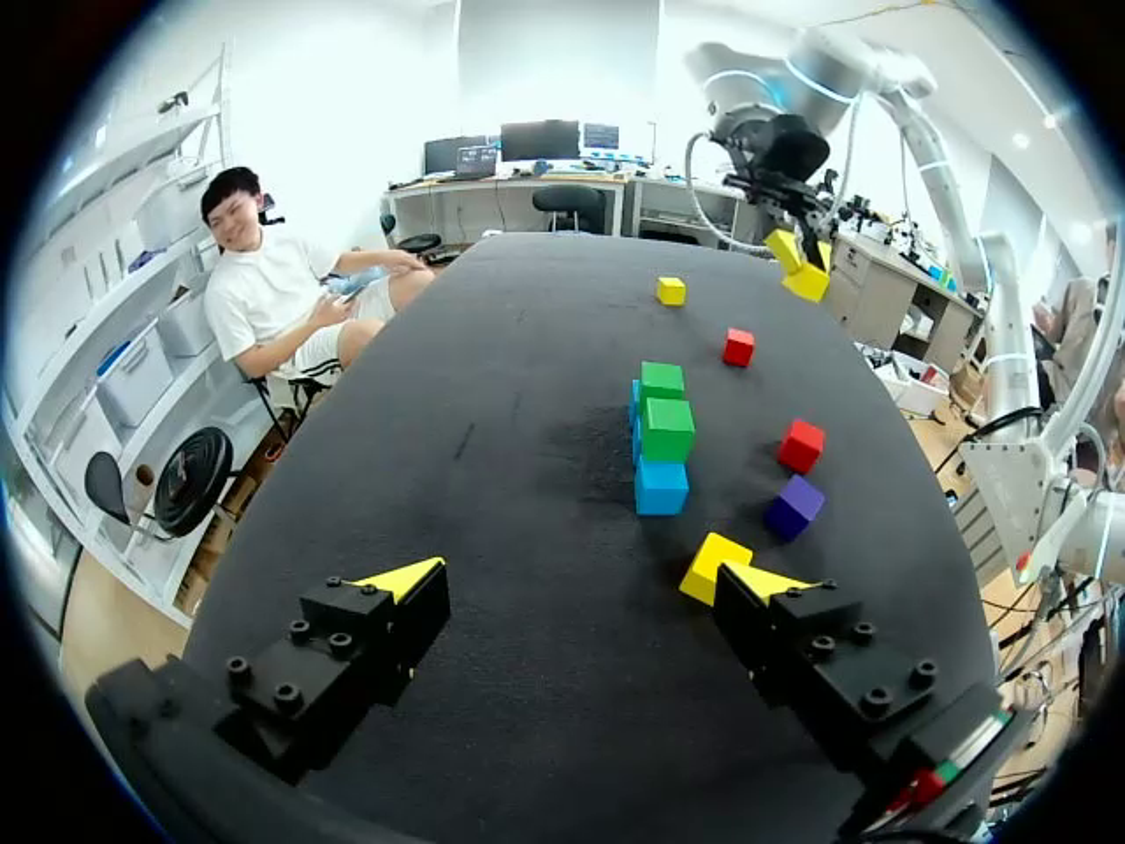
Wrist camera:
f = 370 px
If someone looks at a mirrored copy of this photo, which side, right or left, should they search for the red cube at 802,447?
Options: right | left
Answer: left
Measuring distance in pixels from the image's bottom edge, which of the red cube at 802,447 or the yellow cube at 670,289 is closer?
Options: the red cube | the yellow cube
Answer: the red cube
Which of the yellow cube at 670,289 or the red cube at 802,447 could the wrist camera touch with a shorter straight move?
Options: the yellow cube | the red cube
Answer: the red cube
